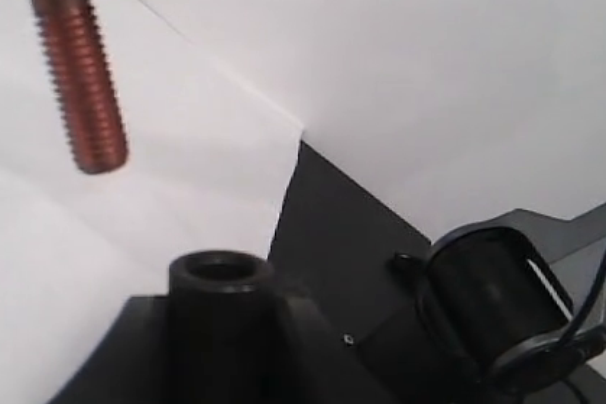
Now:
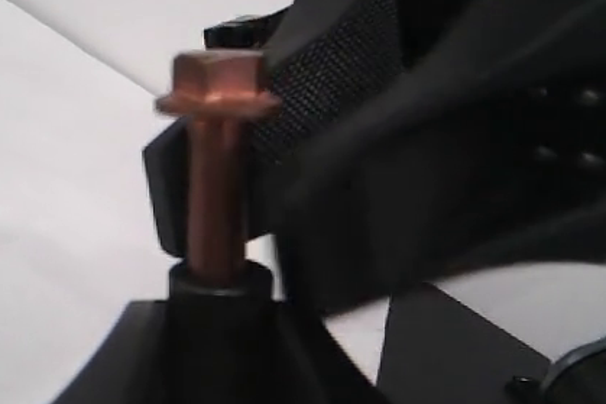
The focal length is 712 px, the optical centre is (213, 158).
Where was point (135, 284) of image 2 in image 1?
[26, 134]
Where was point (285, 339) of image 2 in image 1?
on the gripper
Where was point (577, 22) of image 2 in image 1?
moved
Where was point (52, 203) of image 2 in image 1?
out of view
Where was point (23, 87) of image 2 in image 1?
out of view
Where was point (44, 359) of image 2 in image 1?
out of view
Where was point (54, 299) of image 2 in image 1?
out of view
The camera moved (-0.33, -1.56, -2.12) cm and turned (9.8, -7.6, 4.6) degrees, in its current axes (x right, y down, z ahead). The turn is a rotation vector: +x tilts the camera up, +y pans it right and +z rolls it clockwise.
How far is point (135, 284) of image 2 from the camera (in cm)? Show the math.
In image 1: (26, 134)
Lens distortion: small
Corrected for the turn = (26, 134) rotated by (-9.8, 7.6, -4.6) degrees = (126, 267)
Parallax in y = 267 - 284 = -17 px
Pixels from centre = 267 - 158 = 109 px
Depth = (focal length * move down - pixels from centre * move ahead) / parallax = (712 * (-1.56) - 109 * (-2.12)) / (-17) = (-1110.72 - (-231.08)) / (-17) = -879.64 / (-17) = 51.7 cm
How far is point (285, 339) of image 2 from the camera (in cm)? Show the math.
In image 1: it moves with the camera, so can't triangulate
Depth by eye ~ 10.0 cm
